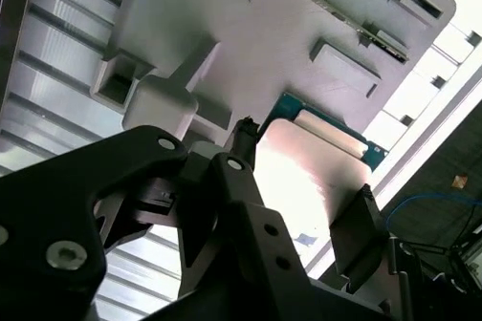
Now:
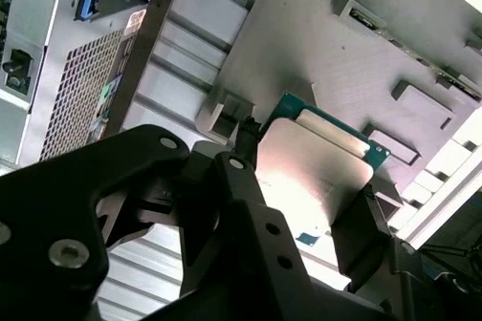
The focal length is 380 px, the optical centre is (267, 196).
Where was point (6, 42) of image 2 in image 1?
out of view
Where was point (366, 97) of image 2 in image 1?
[281, 60]
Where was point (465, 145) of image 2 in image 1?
[402, 120]
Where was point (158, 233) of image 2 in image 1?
hidden
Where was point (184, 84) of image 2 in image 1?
[76, 43]
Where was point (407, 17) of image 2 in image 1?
out of view
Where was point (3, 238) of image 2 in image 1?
on the gripper
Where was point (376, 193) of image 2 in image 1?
hidden
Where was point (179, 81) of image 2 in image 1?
[70, 39]
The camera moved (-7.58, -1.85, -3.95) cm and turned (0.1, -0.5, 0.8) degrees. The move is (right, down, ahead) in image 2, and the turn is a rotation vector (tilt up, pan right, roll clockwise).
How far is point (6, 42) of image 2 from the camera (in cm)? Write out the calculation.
Match in image 1: out of view, so can't triangulate
Estimated depth ~ 16.2 cm
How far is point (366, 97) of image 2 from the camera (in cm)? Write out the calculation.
Match in image 1: (281, 60)
Lens distortion: small
Without the rotation = (281, 60) rotated by (-0.1, 0.5, -0.8) degrees = (282, 60)
Parallax in x = 282 - 366 = -84 px
Pixels from centre = 282 - 267 = 15 px
Depth = (focal length * move right - pixels from centre * move ahead) / parallax = (380 * (-7.58) - 15 * (-3.95)) / (-84) = (-2880.4 - (-59.25)) / (-84) = -2821.15 / (-84) = 33.6 cm
